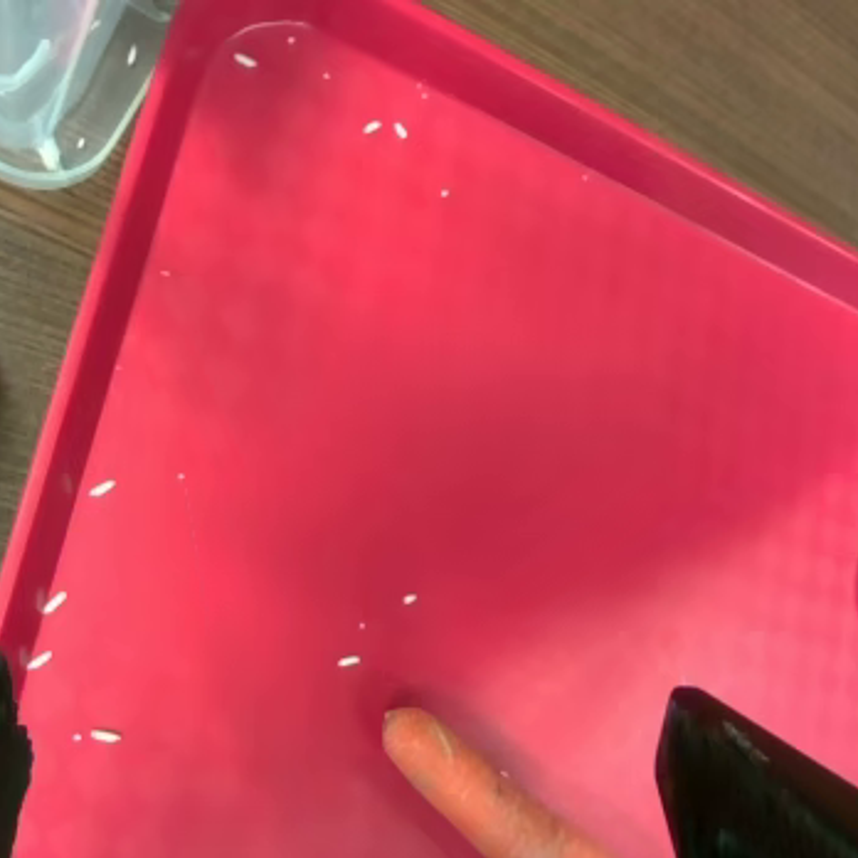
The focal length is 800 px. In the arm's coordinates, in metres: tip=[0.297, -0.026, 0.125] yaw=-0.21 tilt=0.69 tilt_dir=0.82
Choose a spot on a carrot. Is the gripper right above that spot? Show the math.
Carrot: at (531, 846)
Going straight down, the gripper lands at: (144, 620)
Offset right in the image ≈ 0.115 m
Offset up in the image ≈ -0.069 m
Image right, in the arm's axes = (cos(yaw), sin(yaw)) = (cos(-0.21), sin(-0.21)) = (0.978, -0.208)
Image up, in the arm's axes = (-sin(yaw), cos(yaw)) = (0.208, 0.978)
Move = offset right × image right + offset up × image up = 0.115 × (0.978, -0.208) + (-0.069) × (0.208, 0.978) = (0.098, -0.091) m
Target = tip + move = (0.297, -0.026) + (0.098, -0.091) = (0.395, -0.117) m
Length of the move = √(0.098² + (-0.091)²) = 0.134 m
Lined up (within 0.02 m)? 0.134 ≥ 0.02, so no
